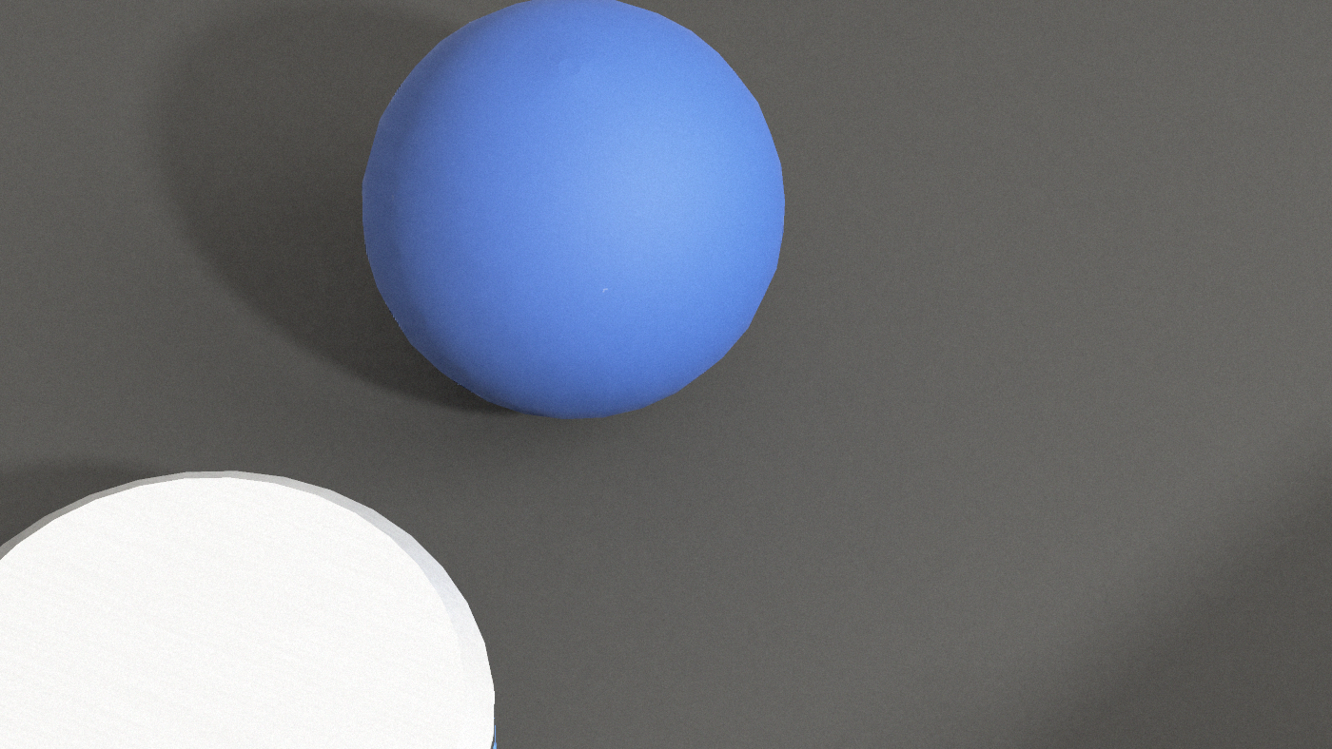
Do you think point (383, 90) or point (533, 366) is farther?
point (383, 90)

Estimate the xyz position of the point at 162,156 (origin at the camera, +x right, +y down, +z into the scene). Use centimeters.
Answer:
(-8.7, -3.8, 59.8)

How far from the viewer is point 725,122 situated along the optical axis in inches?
20.79

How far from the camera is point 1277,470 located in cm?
56.0

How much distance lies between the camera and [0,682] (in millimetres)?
494

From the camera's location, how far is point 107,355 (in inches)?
22.53

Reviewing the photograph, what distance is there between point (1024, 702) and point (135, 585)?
0.449 ft

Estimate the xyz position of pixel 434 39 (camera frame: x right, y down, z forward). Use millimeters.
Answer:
(-41, -59, 614)

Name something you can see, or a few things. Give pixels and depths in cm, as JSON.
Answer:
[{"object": "ball", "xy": [573, 207], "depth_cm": 51.5}]

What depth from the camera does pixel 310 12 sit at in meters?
0.618

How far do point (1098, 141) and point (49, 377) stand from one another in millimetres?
183

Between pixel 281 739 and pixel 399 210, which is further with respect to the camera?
pixel 399 210

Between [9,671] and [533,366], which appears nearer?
[9,671]

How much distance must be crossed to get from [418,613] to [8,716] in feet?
0.196

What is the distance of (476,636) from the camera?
50.3cm

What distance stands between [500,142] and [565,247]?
0.019 m

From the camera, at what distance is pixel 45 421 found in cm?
56.4

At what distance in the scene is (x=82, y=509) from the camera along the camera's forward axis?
0.512 meters
